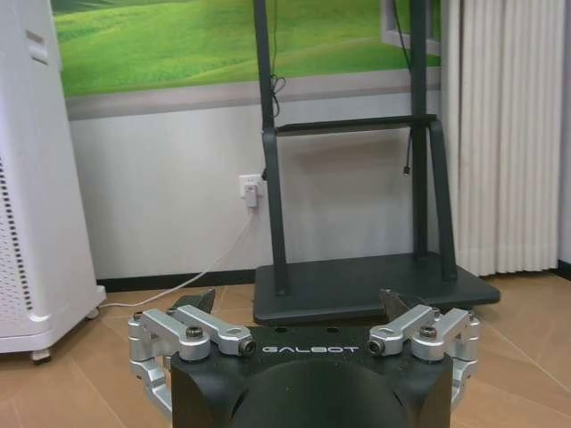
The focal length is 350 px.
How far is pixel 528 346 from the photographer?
855 mm

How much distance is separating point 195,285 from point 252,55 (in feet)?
2.97

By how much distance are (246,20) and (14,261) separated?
1.04m

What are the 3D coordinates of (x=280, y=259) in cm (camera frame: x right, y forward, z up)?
(-0.1, 104.2, -13.2)

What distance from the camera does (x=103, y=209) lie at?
1359mm

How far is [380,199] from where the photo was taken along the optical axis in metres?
1.35

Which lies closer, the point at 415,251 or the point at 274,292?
the point at 274,292

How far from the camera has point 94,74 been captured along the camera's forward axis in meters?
1.27

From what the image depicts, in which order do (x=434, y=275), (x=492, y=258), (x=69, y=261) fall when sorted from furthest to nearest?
1. (x=492, y=258)
2. (x=434, y=275)
3. (x=69, y=261)

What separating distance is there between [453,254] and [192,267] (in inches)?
37.47

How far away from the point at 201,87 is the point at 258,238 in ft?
1.98

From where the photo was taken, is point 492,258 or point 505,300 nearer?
point 505,300

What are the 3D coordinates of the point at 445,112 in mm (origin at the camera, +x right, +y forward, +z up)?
(566, 1193, 354)

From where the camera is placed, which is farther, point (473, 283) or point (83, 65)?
point (83, 65)

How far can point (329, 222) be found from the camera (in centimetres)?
136.5

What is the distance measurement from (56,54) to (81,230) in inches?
20.76

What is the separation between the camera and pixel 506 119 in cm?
115.1

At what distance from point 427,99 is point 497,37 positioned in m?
0.27

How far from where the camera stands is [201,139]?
131.0 cm

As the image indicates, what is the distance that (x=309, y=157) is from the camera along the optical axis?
1.32 m

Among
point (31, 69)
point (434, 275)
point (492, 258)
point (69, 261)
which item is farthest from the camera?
point (492, 258)

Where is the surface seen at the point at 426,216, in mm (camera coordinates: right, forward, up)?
(517, 1240, -2)

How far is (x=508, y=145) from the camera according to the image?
3.818ft
